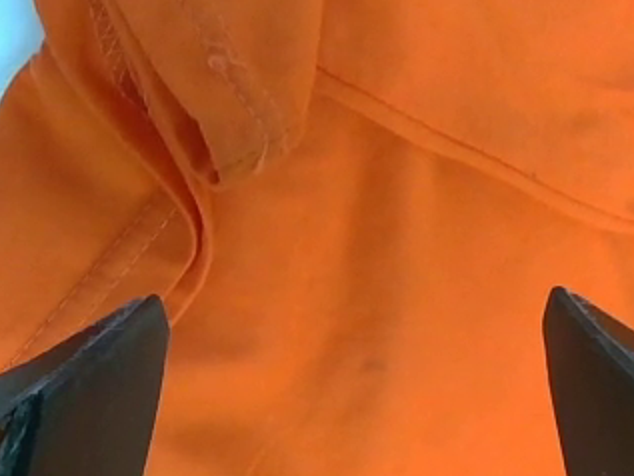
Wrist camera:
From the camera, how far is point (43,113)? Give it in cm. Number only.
18.7
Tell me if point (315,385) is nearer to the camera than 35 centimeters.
Yes
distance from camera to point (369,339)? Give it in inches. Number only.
9.0
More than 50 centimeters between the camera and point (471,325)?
No
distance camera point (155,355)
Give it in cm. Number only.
14.3
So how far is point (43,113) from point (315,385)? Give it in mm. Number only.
103
